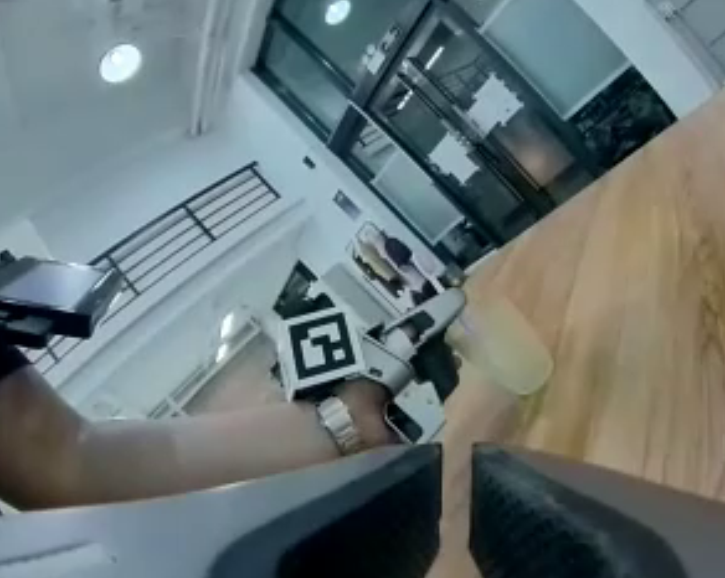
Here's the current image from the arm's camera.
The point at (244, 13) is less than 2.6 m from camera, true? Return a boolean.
false
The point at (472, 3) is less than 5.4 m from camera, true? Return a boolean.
true
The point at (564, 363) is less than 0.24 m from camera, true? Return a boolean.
false
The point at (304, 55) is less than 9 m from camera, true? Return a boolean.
true
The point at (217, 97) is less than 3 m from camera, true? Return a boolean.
false
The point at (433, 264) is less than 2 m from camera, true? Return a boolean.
false
